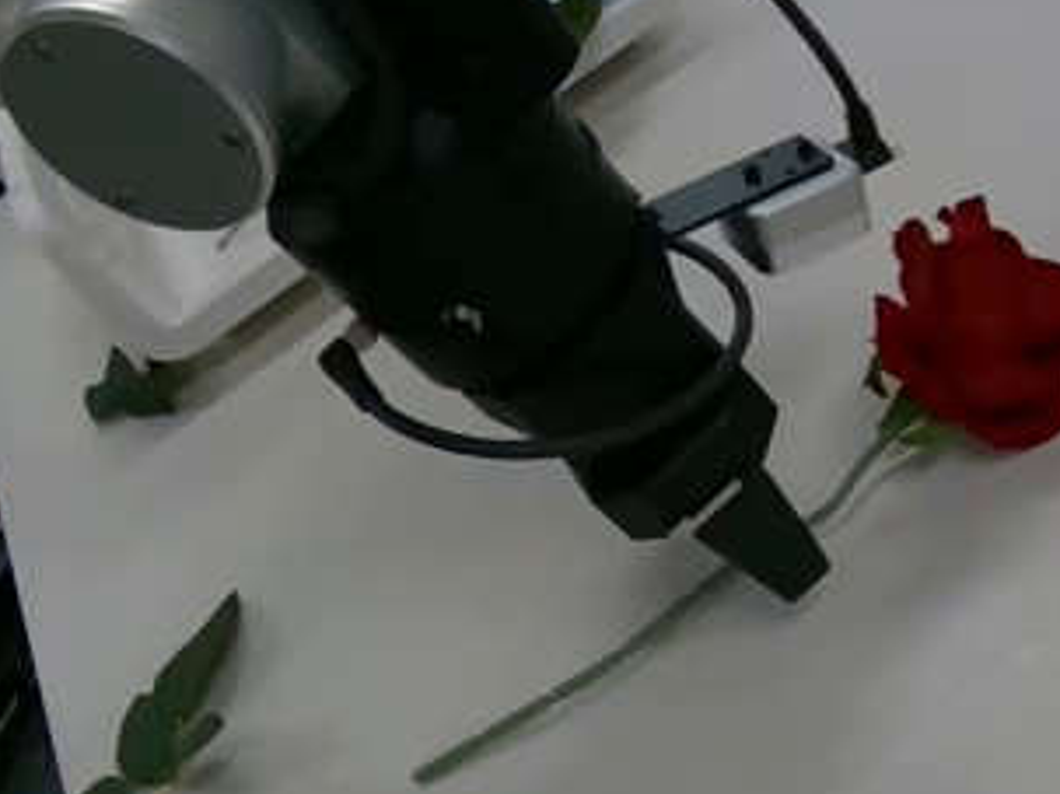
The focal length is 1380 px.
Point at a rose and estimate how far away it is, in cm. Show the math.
Location: (995, 341)
Opposite edges: (950, 427), (1014, 234)
Size in the image = √((1014 - 950)² + (427 - 234)²) = 203 px
Real size ≈ 7.2 cm
Distance from the camera = focal length × real size / size in the image = 1380 × 7.2 / 203 = 48.9 cm
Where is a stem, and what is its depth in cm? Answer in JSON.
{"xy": [837, 498], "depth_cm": 52.7}
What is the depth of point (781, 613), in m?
0.51
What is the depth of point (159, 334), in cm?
72.9
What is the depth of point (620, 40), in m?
0.74
